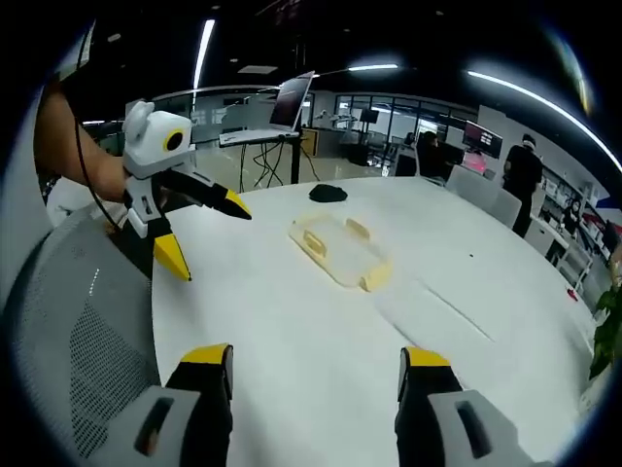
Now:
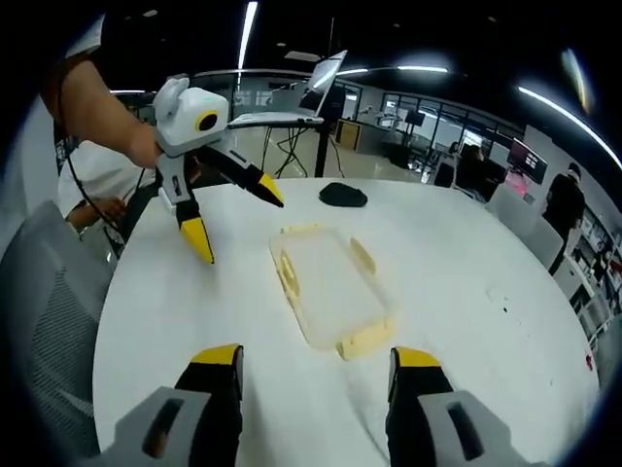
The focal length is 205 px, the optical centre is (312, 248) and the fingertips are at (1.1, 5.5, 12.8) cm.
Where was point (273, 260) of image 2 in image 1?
[295, 241]
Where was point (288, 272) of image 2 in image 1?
[315, 243]
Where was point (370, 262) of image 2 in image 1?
[365, 232]
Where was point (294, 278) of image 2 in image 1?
[322, 245]
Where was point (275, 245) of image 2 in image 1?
[294, 231]
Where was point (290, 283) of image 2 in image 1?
[317, 250]
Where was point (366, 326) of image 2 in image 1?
[375, 267]
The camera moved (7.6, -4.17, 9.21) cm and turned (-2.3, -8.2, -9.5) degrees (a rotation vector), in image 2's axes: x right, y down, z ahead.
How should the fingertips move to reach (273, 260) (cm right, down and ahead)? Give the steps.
Same point in image 1: (295, 241)
Lens distortion: small
Corrected for the turn = (295, 241) rotated by (2.3, 8.2, 9.5) degrees = (326, 232)
Parallax in x = 326 - 273 = 53 px
Pixels from centre = 326 - 312 = 14 px
Depth = (focal length · move right - pixels from centre · move ahead) / parallax = (205 · 7.6 - 14 · 9.21) / 53 = (1558 - 128.94) / 53 = 1429.06 / 53 = 27.0 cm
Right of the camera = (x - centre x) · depth / focal length = (273 - 312) · 27.0 / 205 = -5.1 cm
Down from the camera = (y - centre y) · depth / focal length = (260 - 248) · 27.0 / 205 = 1.6 cm
From the fingertips = (right, down, depth) - fingertips = (-5.1, 1.6, 27.0) - (1.1, 5.5, 12.8) = (-6.2, -3.9, 14.2) cm
Between the fingers? no
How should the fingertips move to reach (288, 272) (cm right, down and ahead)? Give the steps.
Same point in image 1: (315, 243)
Lens distortion: small
Corrected for the turn = (315, 243) rotated by (2.3, 8.2, 9.5) degrees = (346, 238)
Parallax in x = 346 - 288 = 58 px
Pixels from centre = 346 - 312 = 34 px
Depth = (focal length · move right - pixels from centre · move ahead) / parallax = (205 · 7.6 - 34 · 9.21) / 58 = (1558 - 313.14) / 58 = 1244.86 / 58 = 21.5 cm
Right of the camera = (x - centre x) · depth / focal length = (288 - 312) · 21.5 / 205 = -2.5 cm
Down from the camera = (y - centre y) · depth / focal length = (272 - 248) · 21.5 / 205 = 2.5 cm
From the fingertips = (right, down, depth) - fingertips = (-2.5, 2.5, 21.5) - (1.1, 5.5, 12.8) = (-3.6, -3.0, 8.7) cm
Between the fingers? no
